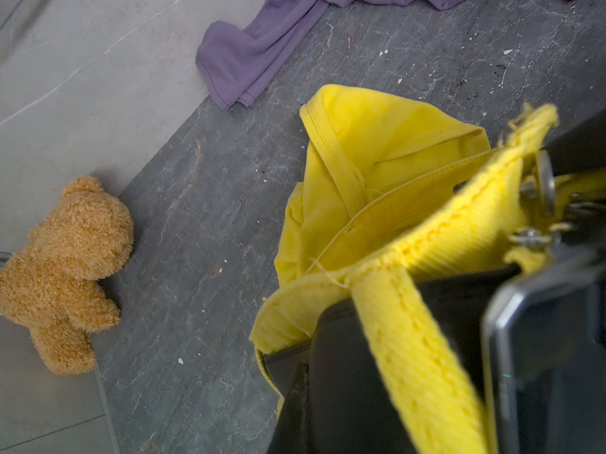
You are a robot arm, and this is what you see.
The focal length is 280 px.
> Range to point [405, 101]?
approx. 304 mm
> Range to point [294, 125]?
approx. 409 mm
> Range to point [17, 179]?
approx. 462 mm
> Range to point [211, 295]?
approx. 409 mm
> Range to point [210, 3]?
approx. 432 mm
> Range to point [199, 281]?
approx. 423 mm
